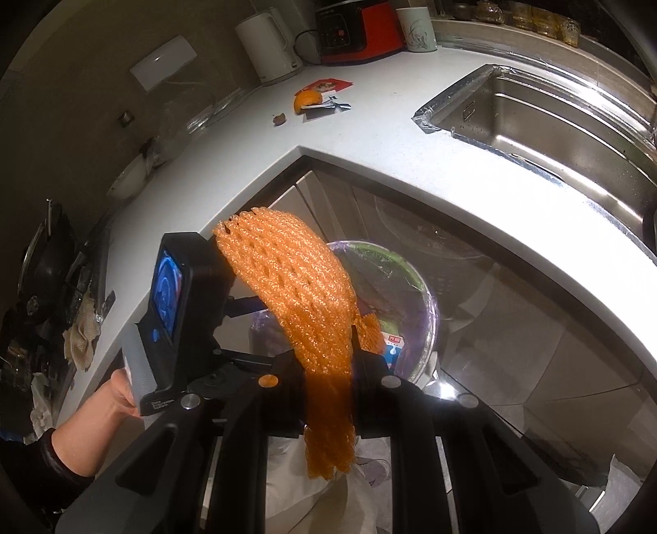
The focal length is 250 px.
Prompt: For this image, is the camera closer to pixel (152,101) or not, when compared with pixel (370,402)?
Response: nope

Prompt: How far does the camera sit from pixel (195,129)? Tell me briefly.
Response: Estimated at 25.4 in.

Prompt: Estimate the distance between the camera and pixel (345,344). Answer in a sentence.
Response: The depth is 3.9 in.

